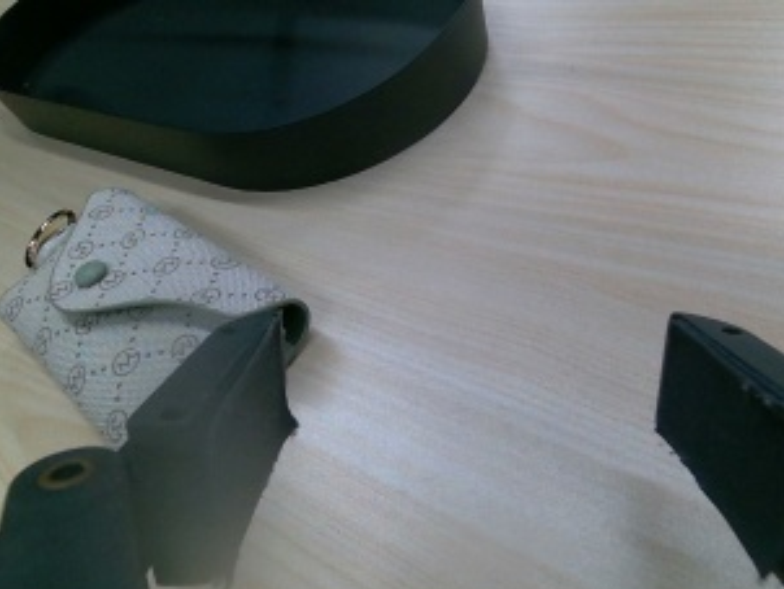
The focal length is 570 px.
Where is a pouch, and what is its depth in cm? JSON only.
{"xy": [133, 312], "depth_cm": 16.7}
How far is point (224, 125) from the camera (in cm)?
25.3
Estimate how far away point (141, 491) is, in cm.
6.7
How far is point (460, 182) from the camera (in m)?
0.200
